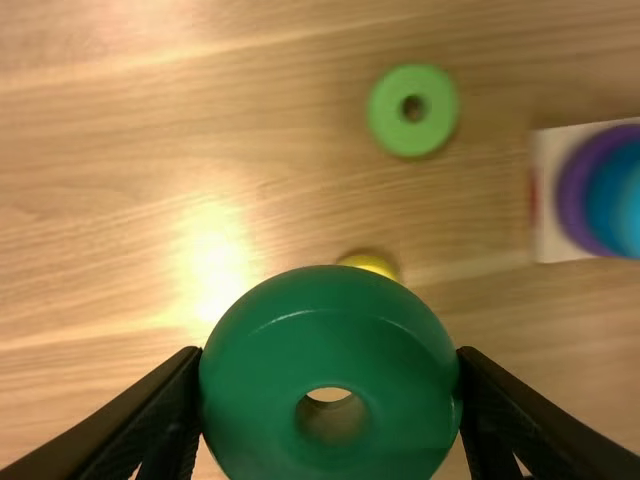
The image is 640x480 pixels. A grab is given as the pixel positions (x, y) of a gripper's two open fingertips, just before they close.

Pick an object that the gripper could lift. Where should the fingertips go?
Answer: [[391, 52], [419, 170]]

